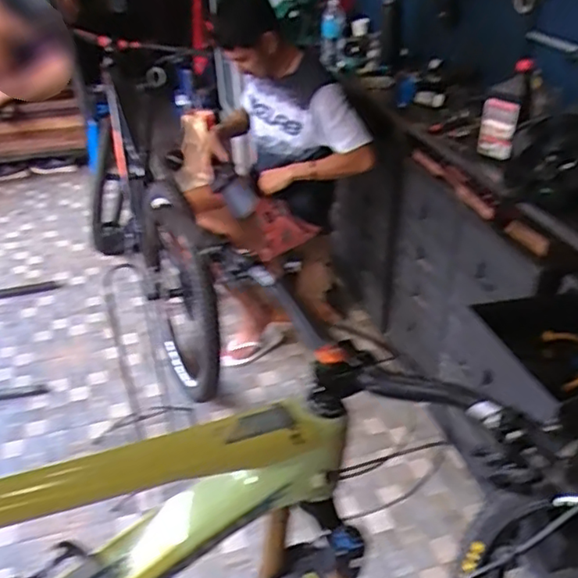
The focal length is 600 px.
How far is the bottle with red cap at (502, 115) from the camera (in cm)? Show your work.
Opposite edges: (520, 58), (504, 160)
Actual size ~ 25.3 cm
Size in pixels = sqrt((520 - 504)**2 + (160 - 58)**2) = 103 px
Distance from the camera = focal length * actual size / size in pixels = 600 * 25.3 / 103 = 147.4 cm
